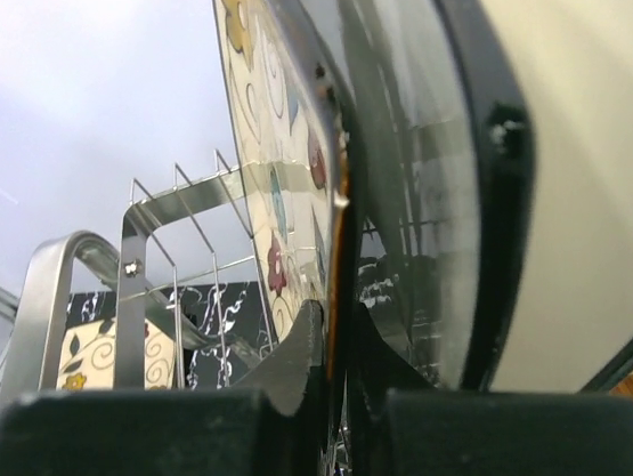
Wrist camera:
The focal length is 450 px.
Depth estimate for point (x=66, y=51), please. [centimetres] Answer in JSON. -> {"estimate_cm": 42.8}
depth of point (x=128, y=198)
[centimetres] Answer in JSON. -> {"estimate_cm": 58.6}
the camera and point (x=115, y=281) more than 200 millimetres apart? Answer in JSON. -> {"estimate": true}
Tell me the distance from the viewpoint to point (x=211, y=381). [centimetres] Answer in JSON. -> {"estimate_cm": 63.6}
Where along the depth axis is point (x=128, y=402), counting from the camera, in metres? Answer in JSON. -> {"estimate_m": 0.034}
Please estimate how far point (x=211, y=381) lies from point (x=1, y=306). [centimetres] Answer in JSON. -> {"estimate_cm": 46.4}
